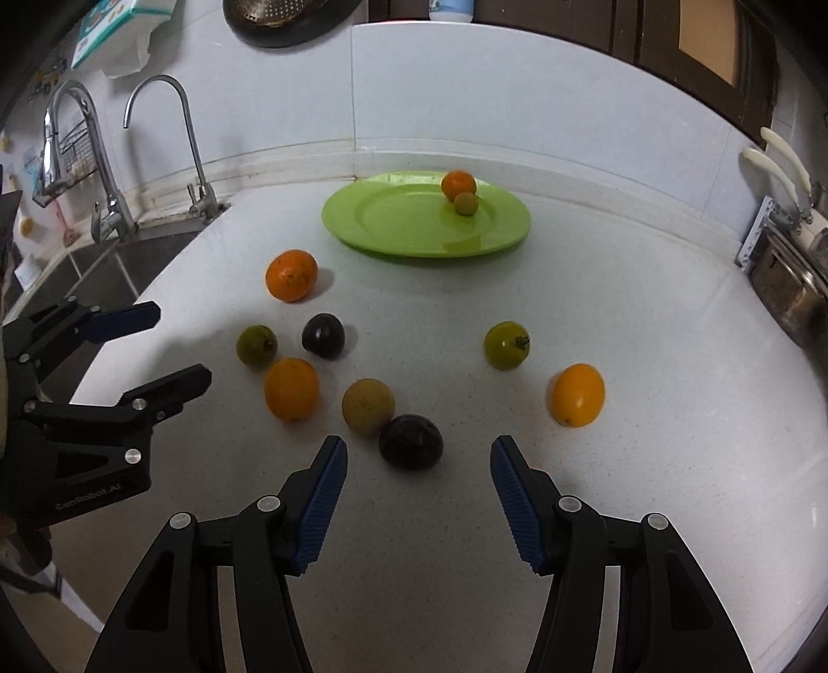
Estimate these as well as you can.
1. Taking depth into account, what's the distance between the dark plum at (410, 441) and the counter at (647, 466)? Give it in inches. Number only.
5.7
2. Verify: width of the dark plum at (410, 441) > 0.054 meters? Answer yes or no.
no
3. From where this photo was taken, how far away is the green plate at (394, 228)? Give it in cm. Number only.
29.3
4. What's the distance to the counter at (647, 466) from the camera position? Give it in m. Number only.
0.146
